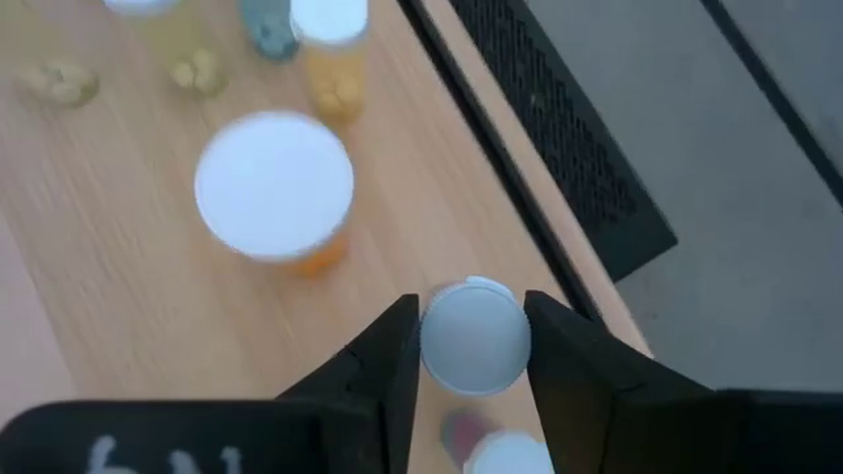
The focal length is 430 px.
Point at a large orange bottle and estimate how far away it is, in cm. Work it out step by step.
Pixel: (274, 191)
Endpoints: (195, 179), (352, 200)
Span in the image = sqrt((352 - 195)**2 + (200 - 179)**2) = 158 px
Physical span ~ 4.4 cm
Distance = focal length * physical span / span in the image = 430 * 4.4 / 158 = 12.0 cm
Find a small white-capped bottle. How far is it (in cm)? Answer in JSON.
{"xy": [476, 335], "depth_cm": 9.9}
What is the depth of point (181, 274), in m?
0.177
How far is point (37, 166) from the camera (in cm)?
17.8
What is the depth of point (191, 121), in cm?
19.1
